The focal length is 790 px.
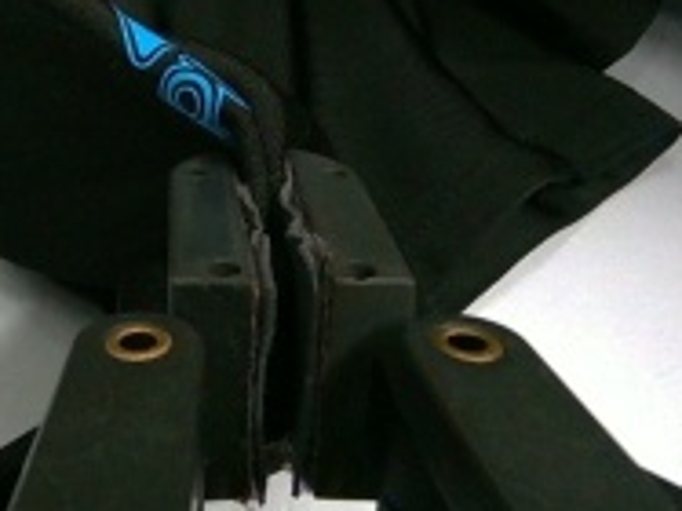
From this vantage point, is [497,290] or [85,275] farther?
[497,290]

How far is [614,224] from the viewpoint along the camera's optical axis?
20.4 cm

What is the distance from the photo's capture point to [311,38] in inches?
7.23

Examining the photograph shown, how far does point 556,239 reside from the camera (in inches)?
7.68

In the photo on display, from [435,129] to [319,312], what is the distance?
106 mm

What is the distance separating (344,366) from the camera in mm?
83

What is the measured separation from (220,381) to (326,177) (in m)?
0.035

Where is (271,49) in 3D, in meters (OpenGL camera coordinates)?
(-0.016, 0.046, -0.176)

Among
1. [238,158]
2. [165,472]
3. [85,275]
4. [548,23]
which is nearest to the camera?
[165,472]

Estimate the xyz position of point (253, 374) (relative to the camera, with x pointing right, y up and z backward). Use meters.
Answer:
(-0.009, -0.012, -0.083)

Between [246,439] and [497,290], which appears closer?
[246,439]

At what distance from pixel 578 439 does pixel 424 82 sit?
133 mm

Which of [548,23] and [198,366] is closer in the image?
[198,366]

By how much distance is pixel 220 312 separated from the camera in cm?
8.0

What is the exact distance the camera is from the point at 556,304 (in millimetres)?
186

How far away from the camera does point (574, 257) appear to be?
19.4 centimetres

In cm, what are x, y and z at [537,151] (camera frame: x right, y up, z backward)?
(4.3, 2.4, -18.7)

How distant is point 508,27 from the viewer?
0.710ft

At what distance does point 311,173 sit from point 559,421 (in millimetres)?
50

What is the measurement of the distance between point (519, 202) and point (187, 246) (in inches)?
4.12

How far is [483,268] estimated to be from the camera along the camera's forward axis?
17.5cm

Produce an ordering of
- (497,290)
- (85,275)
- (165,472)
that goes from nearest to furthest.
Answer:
(165,472) < (85,275) < (497,290)
